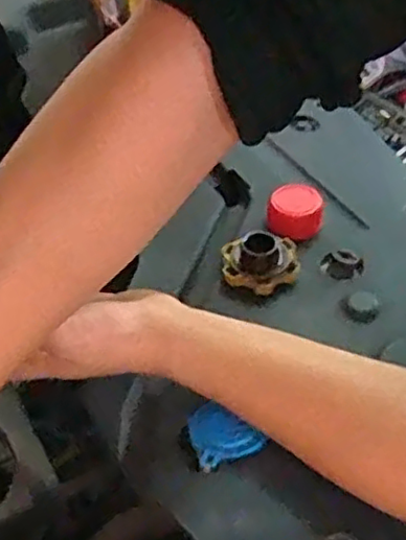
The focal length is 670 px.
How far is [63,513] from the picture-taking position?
1.675ft

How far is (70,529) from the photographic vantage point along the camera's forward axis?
50.6cm

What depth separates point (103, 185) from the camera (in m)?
0.297

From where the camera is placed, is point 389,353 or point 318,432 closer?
point 318,432

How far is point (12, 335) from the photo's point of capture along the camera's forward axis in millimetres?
330

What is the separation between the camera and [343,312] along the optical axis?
1.653ft

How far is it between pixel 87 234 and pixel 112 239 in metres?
0.013

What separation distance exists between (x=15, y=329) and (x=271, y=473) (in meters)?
0.176

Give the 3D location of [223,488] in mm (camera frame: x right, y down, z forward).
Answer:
(12, 130, 390)

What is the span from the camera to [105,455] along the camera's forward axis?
1.759 ft

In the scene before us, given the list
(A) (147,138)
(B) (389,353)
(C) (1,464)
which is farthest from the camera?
(C) (1,464)

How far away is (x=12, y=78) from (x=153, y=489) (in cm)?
71.8

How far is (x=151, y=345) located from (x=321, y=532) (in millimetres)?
151

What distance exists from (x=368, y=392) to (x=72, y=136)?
20.7 centimetres

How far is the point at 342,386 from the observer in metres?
0.377

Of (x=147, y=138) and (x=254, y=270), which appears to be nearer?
(x=147, y=138)

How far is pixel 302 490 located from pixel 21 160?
240 mm

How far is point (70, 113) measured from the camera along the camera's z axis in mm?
302

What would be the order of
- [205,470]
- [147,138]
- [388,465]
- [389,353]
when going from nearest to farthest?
[147,138], [388,465], [205,470], [389,353]

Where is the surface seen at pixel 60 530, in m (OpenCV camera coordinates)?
(-0.111, 0.203, 0.505)

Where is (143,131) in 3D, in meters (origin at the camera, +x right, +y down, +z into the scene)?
(-0.025, -0.058, 0.292)

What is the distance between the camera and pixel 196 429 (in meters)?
0.429

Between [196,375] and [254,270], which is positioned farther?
[254,270]
